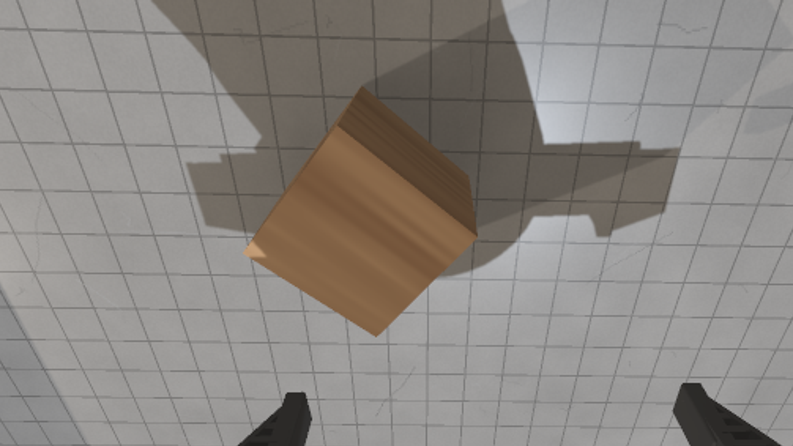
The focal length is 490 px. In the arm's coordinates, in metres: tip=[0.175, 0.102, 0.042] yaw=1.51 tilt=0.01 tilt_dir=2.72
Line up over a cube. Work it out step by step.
Cube: pixel (368, 218)
Where the gripper would land: (476, 273)
Gap right in the picture ≈ -0.029 m
Gap up in the picture ≈ 0.041 m
Picture right, in the arm's axes = (cos(yaw), sin(yaw)) = (cos(1.51), sin(1.51)) = (0.061, 0.998)
Picture up, in the arm's axes = (-sin(yaw), cos(yaw)) = (-0.998, 0.061)
Move = gap right * picture right + gap up * picture up = -0.029 * (0.061, 0.998) + 0.041 * (-0.998, 0.061) = (-0.043, -0.026) m
New position = tip + move = (0.175, 0.102) + (-0.043, -0.026) = (0.132, 0.076) m
Length of the move = sqrt((-0.043)^2 + (-0.026)^2) = 0.050 m
Lined up already (within 0.02 m)? 0.050 >= 0.02, so no
